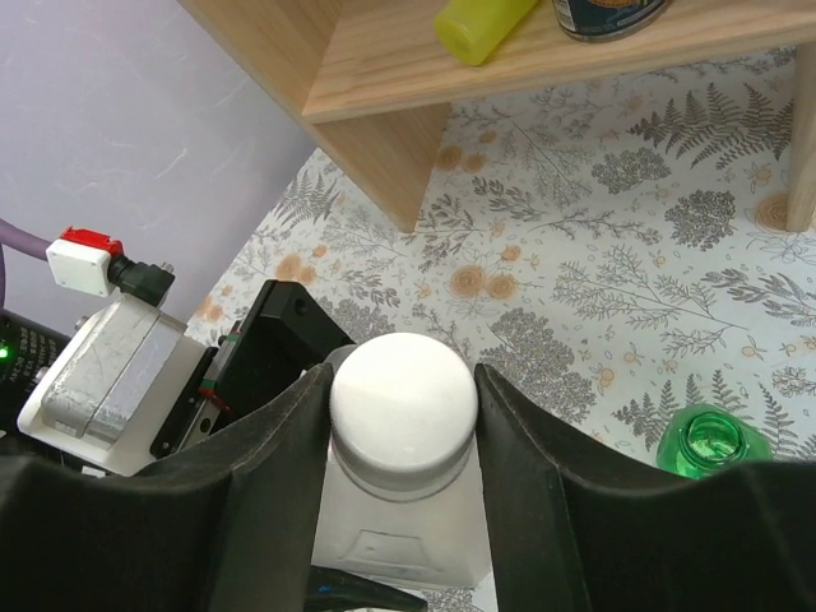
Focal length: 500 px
1. For the small green bottle at pixel (704, 440), what's the left/right correction for the gripper (centimeters)?
The left/right gap between the gripper fingers and the small green bottle at pixel (704, 440) measures 15.7 cm right.
2. For the yellow bottle at pixel (472, 26), what's the left/right correction for the gripper (centimeters)?
The left/right gap between the gripper fingers and the yellow bottle at pixel (472, 26) measures 4.3 cm right.
3. For the tin can, what's the left/right correction for the gripper (centimeters)?
The left/right gap between the gripper fingers and the tin can measures 10.8 cm right.
4. Along the gripper's forward direction, how far do the fingertips have left to the yellow bottle at pixel (472, 26) (centimeters)?
Only counting the approach direction, the yellow bottle at pixel (472, 26) is forward of the fingertip plane by 27.7 cm.
